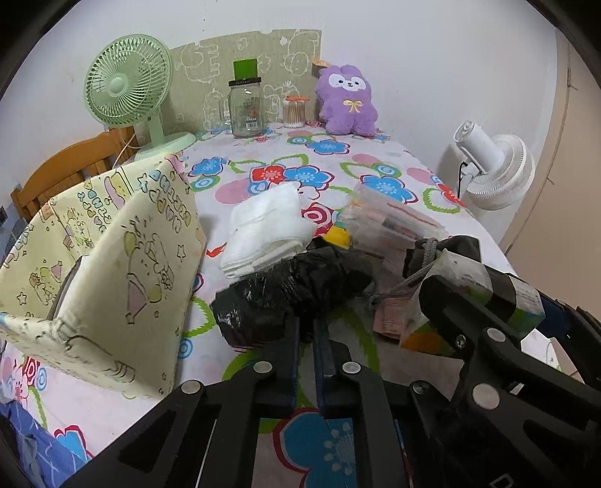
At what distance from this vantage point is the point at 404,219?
0.158 meters

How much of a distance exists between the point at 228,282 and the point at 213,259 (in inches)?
1.30

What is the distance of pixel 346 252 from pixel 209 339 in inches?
4.39

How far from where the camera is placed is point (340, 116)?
1.409ft

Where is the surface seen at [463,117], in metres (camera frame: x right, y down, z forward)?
(0.549, -0.496, 0.528)

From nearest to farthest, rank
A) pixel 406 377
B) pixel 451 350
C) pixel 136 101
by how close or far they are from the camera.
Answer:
pixel 451 350
pixel 406 377
pixel 136 101

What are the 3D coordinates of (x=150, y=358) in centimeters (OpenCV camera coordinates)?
(-8.2, 5.2, 9.8)

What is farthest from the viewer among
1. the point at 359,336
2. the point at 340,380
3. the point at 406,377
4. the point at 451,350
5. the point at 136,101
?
the point at 136,101

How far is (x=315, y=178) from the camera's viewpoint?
0.991 ft

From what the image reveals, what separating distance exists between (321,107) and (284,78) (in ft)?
0.480

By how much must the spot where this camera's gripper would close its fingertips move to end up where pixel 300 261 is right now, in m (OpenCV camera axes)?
(-0.001, -0.035, 0.002)

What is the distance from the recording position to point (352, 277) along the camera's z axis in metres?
0.133

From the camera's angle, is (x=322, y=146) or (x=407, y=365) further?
(x=322, y=146)

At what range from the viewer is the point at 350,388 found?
0.070 metres

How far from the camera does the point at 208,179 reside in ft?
1.028

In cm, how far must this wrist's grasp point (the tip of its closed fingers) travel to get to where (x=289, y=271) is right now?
3.0

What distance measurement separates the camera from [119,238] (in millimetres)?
83

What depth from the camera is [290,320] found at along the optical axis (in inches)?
4.39

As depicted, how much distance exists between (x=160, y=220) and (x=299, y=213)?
0.103 m

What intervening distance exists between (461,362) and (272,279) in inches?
5.89

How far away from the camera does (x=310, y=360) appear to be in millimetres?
140

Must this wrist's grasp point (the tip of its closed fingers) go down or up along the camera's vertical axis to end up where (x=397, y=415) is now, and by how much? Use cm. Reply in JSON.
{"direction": "down", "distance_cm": 1.7}

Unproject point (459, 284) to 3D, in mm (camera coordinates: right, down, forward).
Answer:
(65, 9, 80)

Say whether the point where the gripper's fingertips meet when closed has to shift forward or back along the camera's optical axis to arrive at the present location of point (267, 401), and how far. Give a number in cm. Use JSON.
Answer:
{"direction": "back", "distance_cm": 6.7}

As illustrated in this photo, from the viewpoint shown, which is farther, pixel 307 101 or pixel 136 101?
pixel 307 101

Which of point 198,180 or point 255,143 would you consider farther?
point 255,143

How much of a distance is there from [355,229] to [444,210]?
186 mm
